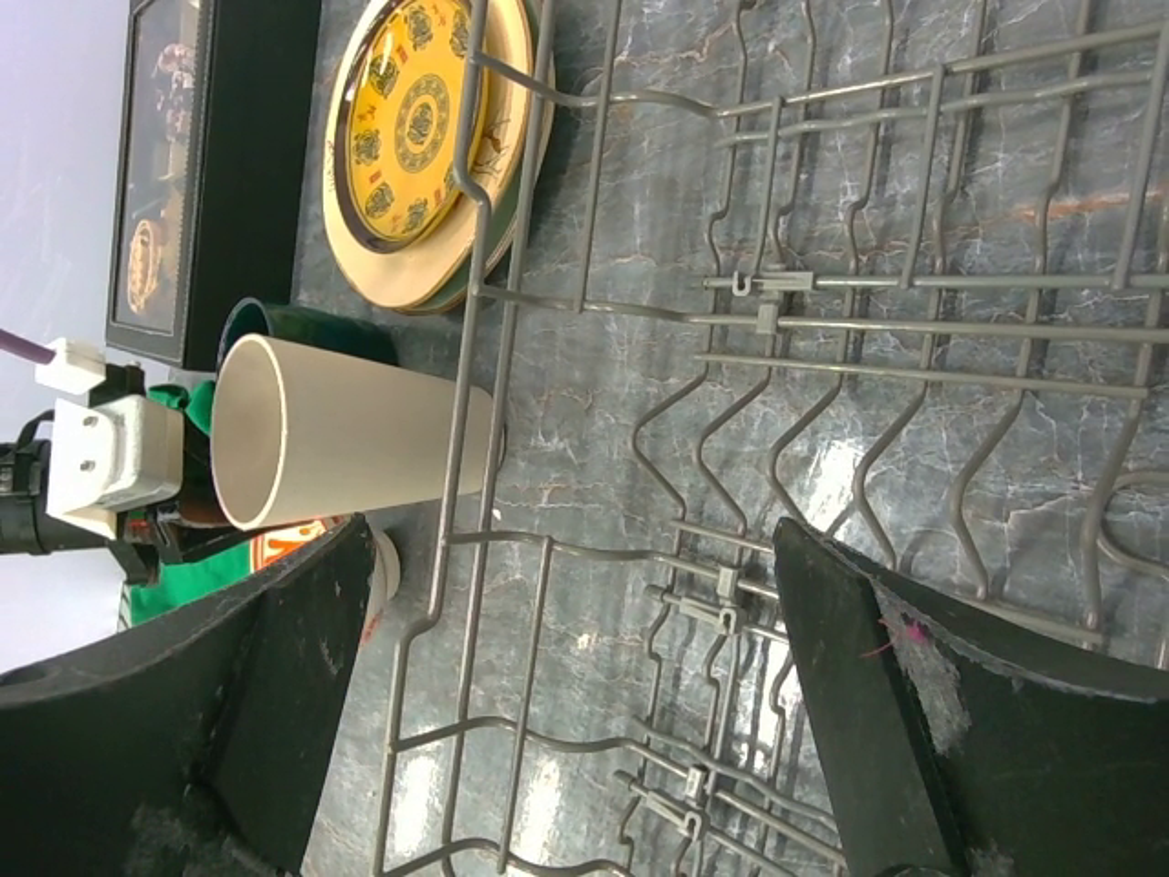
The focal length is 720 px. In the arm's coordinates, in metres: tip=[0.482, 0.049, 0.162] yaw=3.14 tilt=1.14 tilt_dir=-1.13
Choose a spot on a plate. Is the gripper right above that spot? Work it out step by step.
Plate: at (404, 278)
Where the gripper would land: (850, 524)
Error right in the image ≈ -0.233 m
Error up in the image ≈ 0.137 m
Image right, in the arm's axes = (cos(yaw), sin(yaw)) = (cos(3.14), sin(3.14)) = (-1.000, 0.002)
Image up, in the arm's axes = (-sin(yaw), cos(yaw)) = (-0.002, -1.000)
Move = error right × image right + error up × image up = -0.233 × (-1.000, 0.002) + 0.137 × (-0.002, -1.000) = (0.233, -0.137) m
Target = tip + move = (0.482, 0.049) + (0.233, -0.137) = (0.715, -0.088) m
Distance to move = √(0.233² + (-0.137)²) = 0.270 m
Lined up (within 0.02 m)? 0.270 ≥ 0.02, so no
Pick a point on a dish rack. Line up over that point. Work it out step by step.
Dish rack: at (870, 302)
Where the gripper would land: (850, 524)
Error right in the image ≈ 0.012 m
Error up in the image ≈ 0.079 m
Image right, in the arm's axes = (cos(yaw), sin(yaw)) = (cos(3.14), sin(3.14)) = (-1.000, 0.002)
Image up, in the arm's axes = (-sin(yaw), cos(yaw)) = (-0.002, -1.000)
Move = error right × image right + error up × image up = 0.012 × (-1.000, 0.002) + 0.079 × (-0.002, -1.000) = (-0.012, -0.079) m
Target = tip + move = (0.482, 0.049) + (-0.012, -0.079) = (0.470, -0.030) m
Distance to move = √((-0.012)² + (-0.079)²) = 0.080 m
Lined up already (within 0.02 m)? 0.080 ≥ 0.02, so no
